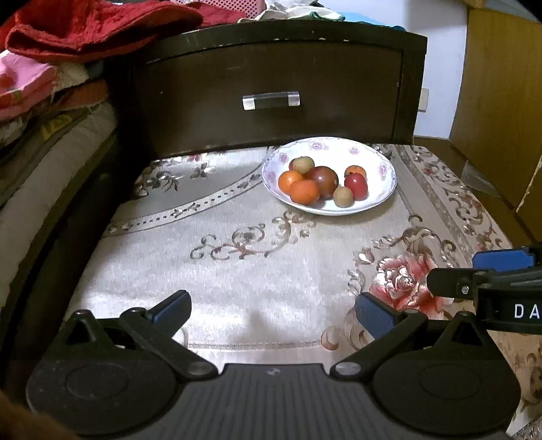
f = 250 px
estimated depth of the red fruit near (356, 186)	0.291 m
further back: the point at (349, 100) or the dark red-brown fruit near (325, 179)	The point at (349, 100)
measured depth of the point at (118, 112)	0.350 m
camera range to the point at (382, 157)	0.325 m
the point at (445, 248) depth value	0.246 m
distance from camera to the point at (196, 123)	0.385 m
the point at (445, 248) → the red fruit near (356, 186) length	0.134 m
the point at (118, 112) to the dark red-brown fruit near (325, 179) straight line	0.375 m
